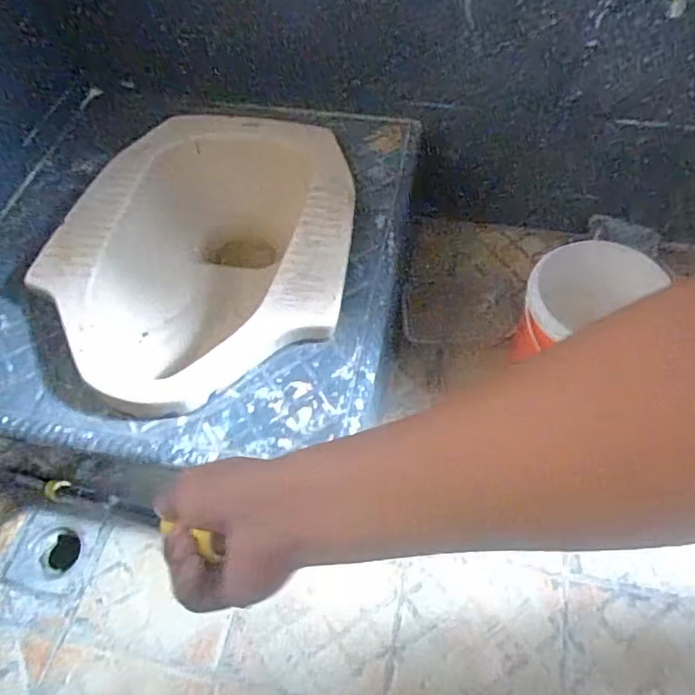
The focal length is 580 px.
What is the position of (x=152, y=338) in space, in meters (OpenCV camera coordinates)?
(-0.251, -0.011, 0.742)

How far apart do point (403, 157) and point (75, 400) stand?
60.1 cm

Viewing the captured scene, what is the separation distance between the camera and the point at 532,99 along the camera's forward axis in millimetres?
876

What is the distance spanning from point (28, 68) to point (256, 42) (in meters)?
0.329

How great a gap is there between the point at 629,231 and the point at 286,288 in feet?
2.199

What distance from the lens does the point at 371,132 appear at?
0.930 m

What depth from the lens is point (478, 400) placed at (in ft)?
0.897

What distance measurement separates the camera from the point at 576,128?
90.4 centimetres

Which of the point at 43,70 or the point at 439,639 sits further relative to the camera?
the point at 43,70

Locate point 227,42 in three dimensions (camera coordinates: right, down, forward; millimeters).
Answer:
(-179, -456, 864)

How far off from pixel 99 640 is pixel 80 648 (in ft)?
0.080

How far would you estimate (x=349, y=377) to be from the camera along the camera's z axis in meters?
0.689

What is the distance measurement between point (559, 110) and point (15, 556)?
101.2cm

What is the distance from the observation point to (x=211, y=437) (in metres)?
0.651

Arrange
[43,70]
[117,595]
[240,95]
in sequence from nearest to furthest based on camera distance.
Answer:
[117,595] < [43,70] < [240,95]

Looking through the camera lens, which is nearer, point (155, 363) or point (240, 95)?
point (155, 363)

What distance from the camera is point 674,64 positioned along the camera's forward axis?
2.654 ft

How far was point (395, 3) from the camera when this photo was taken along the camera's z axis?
80.7 centimetres

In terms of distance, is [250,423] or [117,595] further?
[117,595]

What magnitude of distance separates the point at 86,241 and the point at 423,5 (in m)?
0.564

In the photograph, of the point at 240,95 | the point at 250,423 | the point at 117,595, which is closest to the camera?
the point at 250,423

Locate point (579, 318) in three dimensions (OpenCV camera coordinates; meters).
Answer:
(0.361, -0.044, 0.897)

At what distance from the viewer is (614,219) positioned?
101.0 centimetres
